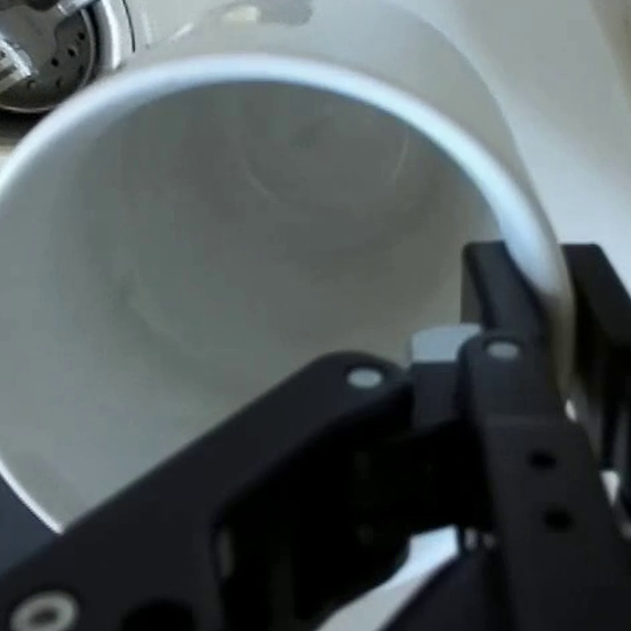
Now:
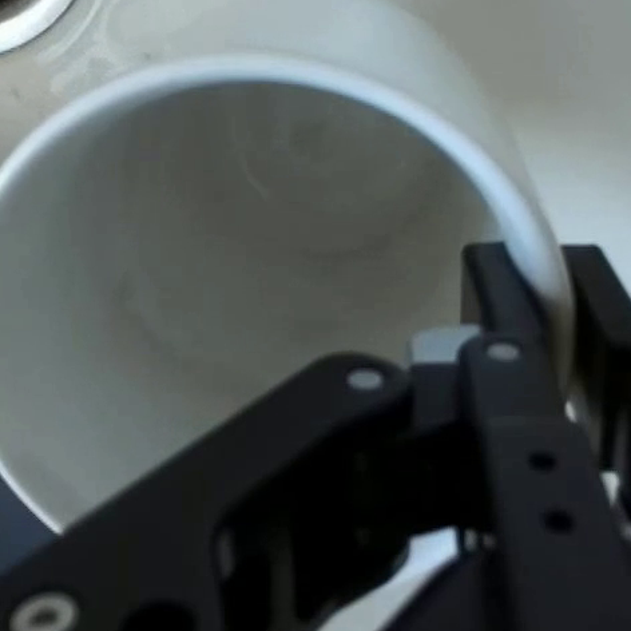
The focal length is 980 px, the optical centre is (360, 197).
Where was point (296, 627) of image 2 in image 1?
on the gripper
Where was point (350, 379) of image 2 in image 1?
on the gripper
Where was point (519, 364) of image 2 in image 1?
on the gripper
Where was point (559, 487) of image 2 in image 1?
on the gripper
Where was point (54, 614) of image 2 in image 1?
on the gripper
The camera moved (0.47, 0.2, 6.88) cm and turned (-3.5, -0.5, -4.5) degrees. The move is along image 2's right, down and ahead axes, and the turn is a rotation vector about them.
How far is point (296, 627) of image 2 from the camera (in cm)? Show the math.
Same point in image 1: it moves with the camera, so can't triangulate
Estimated depth ≈ 10.8 cm
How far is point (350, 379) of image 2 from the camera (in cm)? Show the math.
Same point in image 1: it moves with the camera, so can't triangulate
Estimated depth ≈ 11.8 cm
